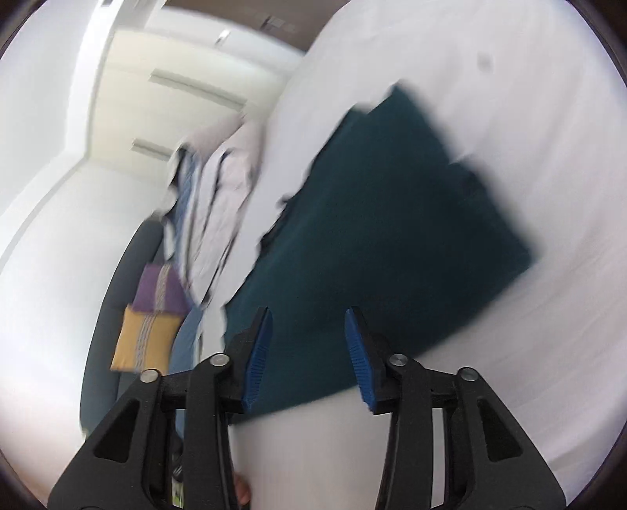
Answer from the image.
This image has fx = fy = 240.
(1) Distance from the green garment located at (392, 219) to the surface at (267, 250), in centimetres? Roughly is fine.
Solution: 24 cm
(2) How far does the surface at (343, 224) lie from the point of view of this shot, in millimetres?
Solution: 195 mm
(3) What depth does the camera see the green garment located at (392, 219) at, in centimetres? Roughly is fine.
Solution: 15 cm
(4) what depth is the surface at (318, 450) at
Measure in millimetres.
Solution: 133 mm
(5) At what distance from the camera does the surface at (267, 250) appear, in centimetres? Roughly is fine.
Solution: 36 cm
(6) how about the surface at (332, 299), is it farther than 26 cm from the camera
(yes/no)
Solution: no
